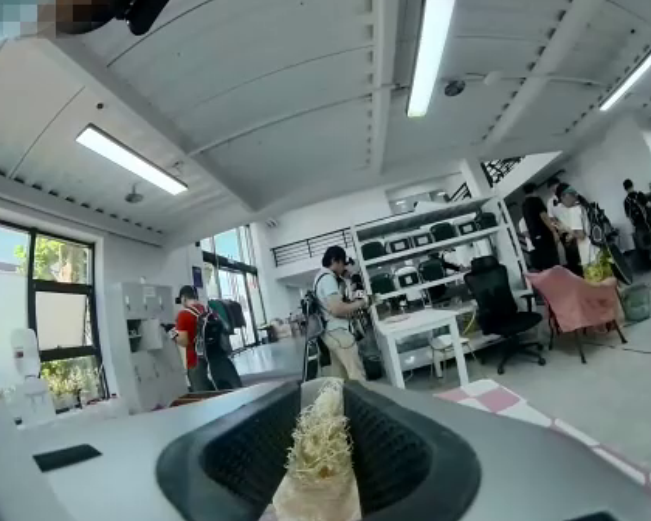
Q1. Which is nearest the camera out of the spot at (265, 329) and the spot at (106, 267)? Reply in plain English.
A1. Of the spot at (265, 329) and the spot at (106, 267), nearest the camera position is the spot at (106, 267).

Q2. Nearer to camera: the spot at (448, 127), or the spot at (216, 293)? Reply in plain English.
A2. Of the two, the spot at (448, 127) and the spot at (216, 293), the one nearest the camera is the spot at (448, 127).

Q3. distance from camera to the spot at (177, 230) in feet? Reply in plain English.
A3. The distance between the lens and the spot at (177, 230) is 12.1 ft.

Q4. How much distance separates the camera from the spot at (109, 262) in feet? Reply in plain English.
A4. The spot at (109, 262) sits 8.4 ft from the camera.

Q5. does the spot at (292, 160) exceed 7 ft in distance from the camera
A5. yes

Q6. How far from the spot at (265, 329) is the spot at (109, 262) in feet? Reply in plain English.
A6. The spot at (265, 329) lies at a distance from the spot at (109, 262) of about 10.5 ft.

